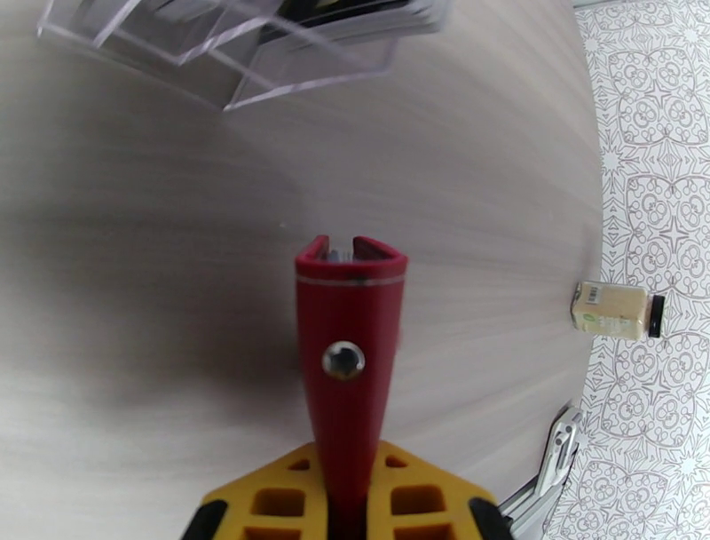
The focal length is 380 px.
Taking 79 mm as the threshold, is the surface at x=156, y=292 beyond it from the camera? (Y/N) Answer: Y.
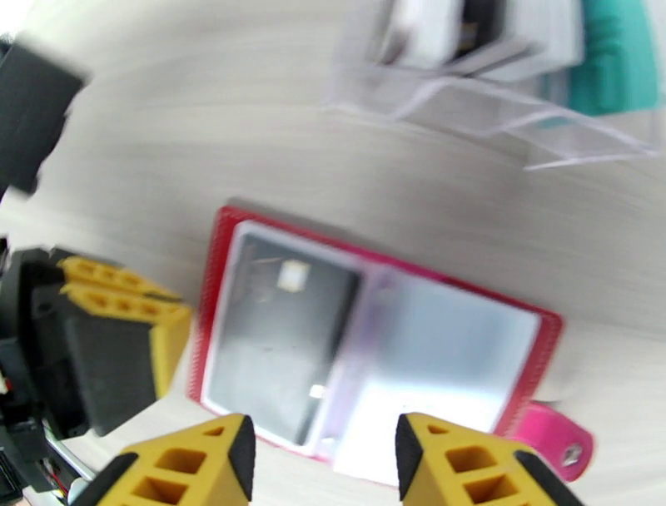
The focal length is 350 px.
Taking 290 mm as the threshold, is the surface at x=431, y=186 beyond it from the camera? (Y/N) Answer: N.
